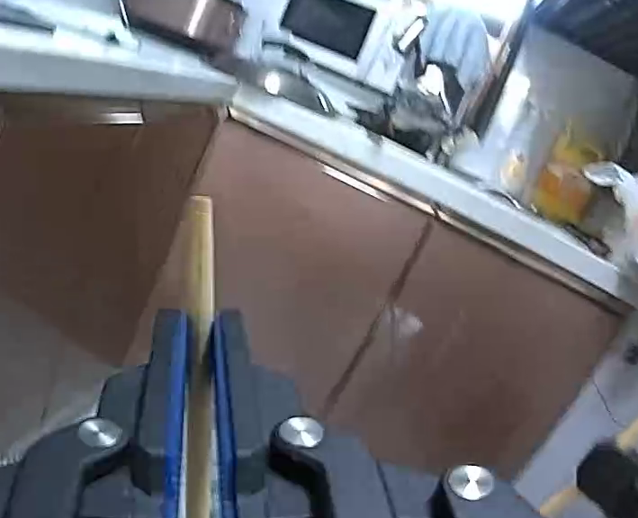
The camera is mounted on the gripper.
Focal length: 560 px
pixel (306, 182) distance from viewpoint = 1.034 metres
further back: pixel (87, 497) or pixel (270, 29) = pixel (270, 29)
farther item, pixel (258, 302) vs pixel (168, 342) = pixel (258, 302)
